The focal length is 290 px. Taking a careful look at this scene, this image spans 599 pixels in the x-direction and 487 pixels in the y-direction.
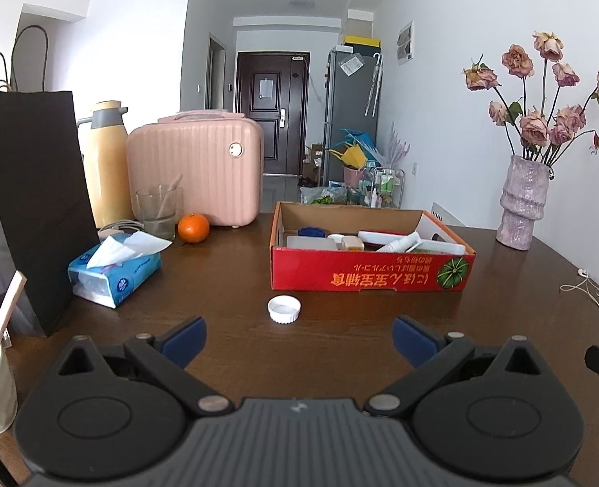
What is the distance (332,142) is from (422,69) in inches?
57.32

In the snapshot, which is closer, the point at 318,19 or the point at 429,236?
the point at 429,236

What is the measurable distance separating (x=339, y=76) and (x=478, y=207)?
91.90 inches

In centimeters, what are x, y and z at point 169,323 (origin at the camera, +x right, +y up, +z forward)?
(-17.3, -10.5, 35.1)

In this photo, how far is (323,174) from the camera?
10.979 feet

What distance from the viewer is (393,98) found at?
2425mm

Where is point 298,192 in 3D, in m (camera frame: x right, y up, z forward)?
(-0.014, 0.709, 4.045)

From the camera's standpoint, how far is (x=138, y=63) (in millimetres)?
2226

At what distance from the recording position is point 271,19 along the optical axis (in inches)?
143.81

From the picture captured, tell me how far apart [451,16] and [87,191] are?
195.0 cm

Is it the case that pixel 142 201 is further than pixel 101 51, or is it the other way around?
pixel 101 51

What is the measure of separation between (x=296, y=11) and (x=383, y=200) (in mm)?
3477

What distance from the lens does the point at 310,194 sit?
299.7 cm

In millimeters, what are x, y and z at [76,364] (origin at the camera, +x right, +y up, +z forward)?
(-72, -39, 68)

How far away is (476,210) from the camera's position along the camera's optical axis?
1.199 meters

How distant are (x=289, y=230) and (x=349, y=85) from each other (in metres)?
2.823

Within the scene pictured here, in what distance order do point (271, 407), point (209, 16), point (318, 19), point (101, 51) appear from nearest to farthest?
point (271, 407)
point (101, 51)
point (209, 16)
point (318, 19)

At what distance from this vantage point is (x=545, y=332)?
335mm

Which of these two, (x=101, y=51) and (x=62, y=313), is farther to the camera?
(x=101, y=51)

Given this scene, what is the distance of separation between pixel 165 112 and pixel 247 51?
8.400ft

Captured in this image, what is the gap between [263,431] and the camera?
0.050m

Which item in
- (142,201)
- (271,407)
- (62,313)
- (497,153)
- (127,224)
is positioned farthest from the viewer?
(497,153)

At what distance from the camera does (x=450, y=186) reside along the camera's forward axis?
1467 millimetres
